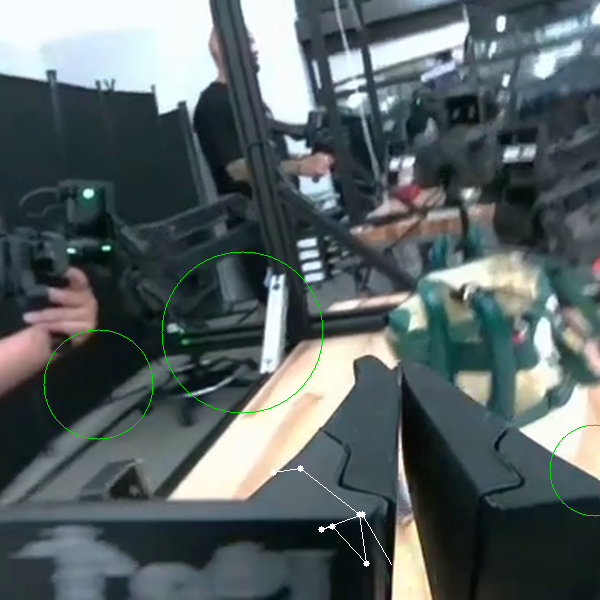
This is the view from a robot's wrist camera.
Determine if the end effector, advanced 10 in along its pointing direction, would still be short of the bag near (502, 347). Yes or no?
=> No
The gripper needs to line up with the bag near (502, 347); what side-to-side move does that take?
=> For the bag near (502, 347): 2.6 in right.
